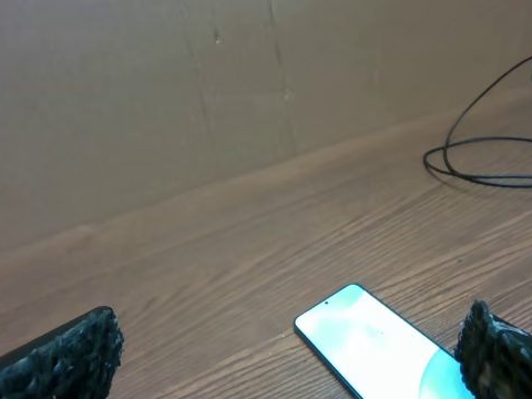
How far must I push the gripper forward so the fingertips line up with the phone at column 388, row 364?
approximately 11.5 centimeters
In this picture, the phone at column 388, row 364 is left of the gripper or right?
right
In the wrist image, what vertical offset does the phone at column 388, row 364 have from the end effector's pointing axis?
15.4 centimeters down
